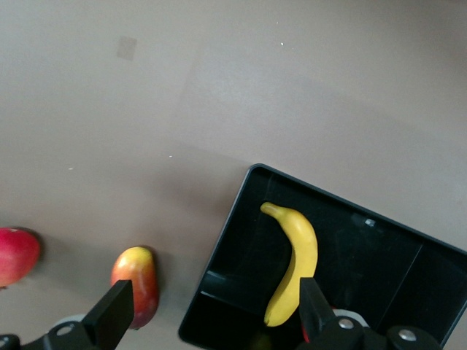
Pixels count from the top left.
If the apple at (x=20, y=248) should be pushed toward the banana, do the fingers go on its right or left side in the camera image?
left
Is a leftward move in the image the correct choice for getting from the apple to the banana?
no
For the part of the glossy black tray at (x=381, y=270) to be deleted by the crop, which half of the frame should be trimmed off, right or left?
right
